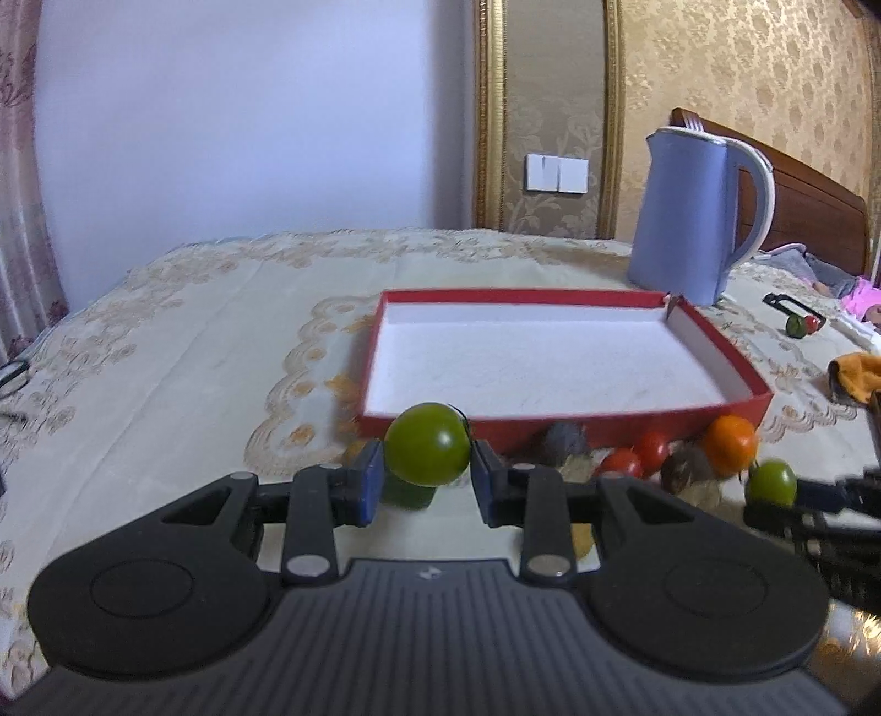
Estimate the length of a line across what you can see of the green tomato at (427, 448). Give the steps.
True span ≈ 3.2 cm
Opposite edges: (427, 402), (427, 486)
Span in pixels = 486 - 402 = 84 px
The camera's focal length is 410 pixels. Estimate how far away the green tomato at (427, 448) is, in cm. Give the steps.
Distance from the camera = focal length × true span / span in pixels = 410 × 3.2 / 84 = 15.6 cm
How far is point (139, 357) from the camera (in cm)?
34.7
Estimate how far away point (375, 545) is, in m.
0.190
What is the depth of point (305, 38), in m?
0.741
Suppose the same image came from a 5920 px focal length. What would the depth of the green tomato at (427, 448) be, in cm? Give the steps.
Distance from the camera = focal length × true span / span in pixels = 5920 × 3.2 / 84 = 225.5 cm
